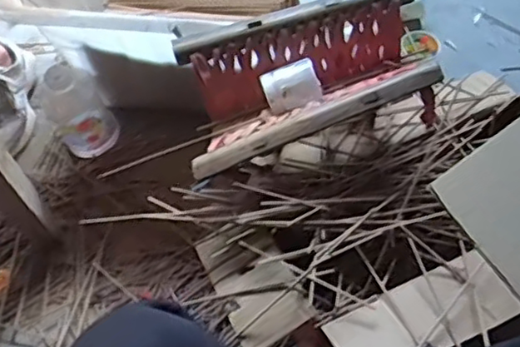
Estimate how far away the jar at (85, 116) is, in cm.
106.1
